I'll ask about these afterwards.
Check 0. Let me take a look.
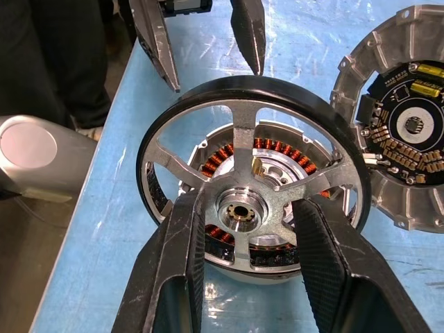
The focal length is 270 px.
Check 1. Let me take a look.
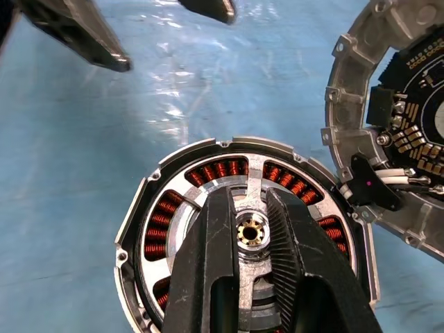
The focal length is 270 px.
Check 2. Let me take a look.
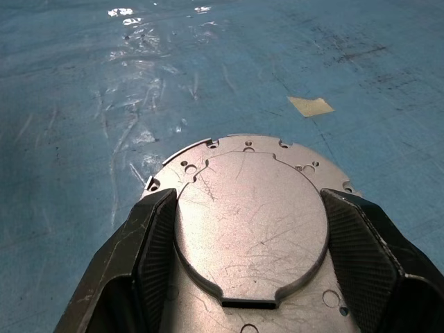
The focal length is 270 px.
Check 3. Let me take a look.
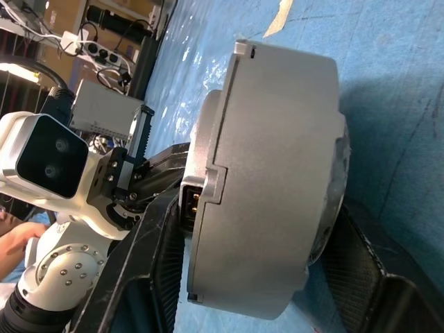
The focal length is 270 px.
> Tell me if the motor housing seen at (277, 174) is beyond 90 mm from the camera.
No.
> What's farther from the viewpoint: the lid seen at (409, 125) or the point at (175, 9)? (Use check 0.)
The point at (175, 9).
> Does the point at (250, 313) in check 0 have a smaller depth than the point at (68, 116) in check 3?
Yes.
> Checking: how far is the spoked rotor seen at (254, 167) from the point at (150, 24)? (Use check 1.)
203 mm.
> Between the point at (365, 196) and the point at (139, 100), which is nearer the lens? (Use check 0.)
The point at (365, 196).
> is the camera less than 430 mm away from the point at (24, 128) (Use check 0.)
Yes.
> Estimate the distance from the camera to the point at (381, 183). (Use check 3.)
89 mm.
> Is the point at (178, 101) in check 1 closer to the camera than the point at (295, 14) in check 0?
Yes.
